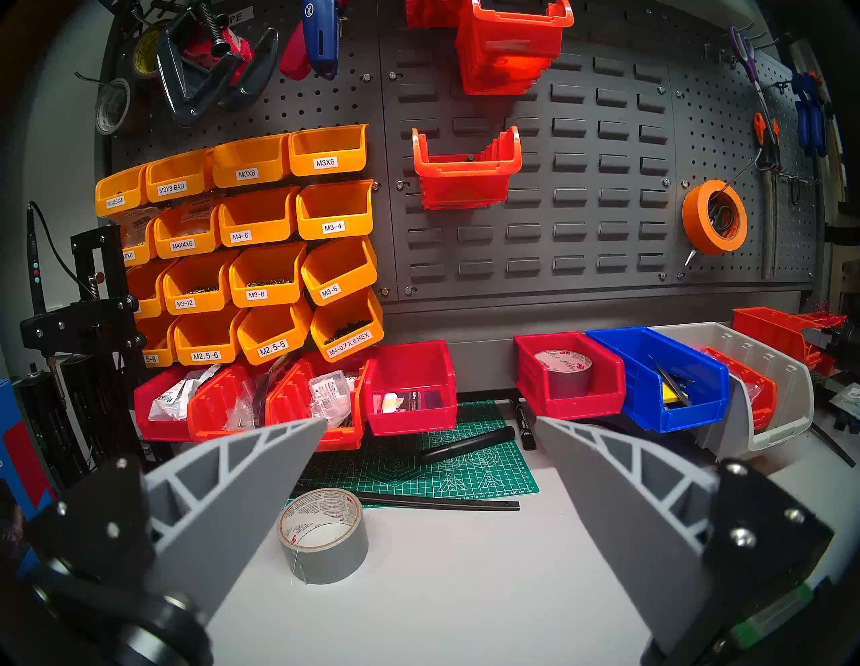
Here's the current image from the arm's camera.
If the image is read out row by row starting from the top, is the orange tape roll at (706, 239) reached before the grey tape roll at (320, 528)? Answer: yes
If a robot misplaced the orange tape roll at (706, 239) onto the grey tape roll at (320, 528)'s location, which direction in the image fixes it, left or right? Answer: right
In image coordinates where x increases rightward, what sign, negative or positive, does the horizontal displacement from the orange tape roll at (706, 239) to the grey tape roll at (320, 528) have? Answer: negative
If this picture were rotated 90 degrees clockwise, which of the orange tape roll at (706, 239) or the grey tape roll at (320, 528) would be further left? Answer: the grey tape roll
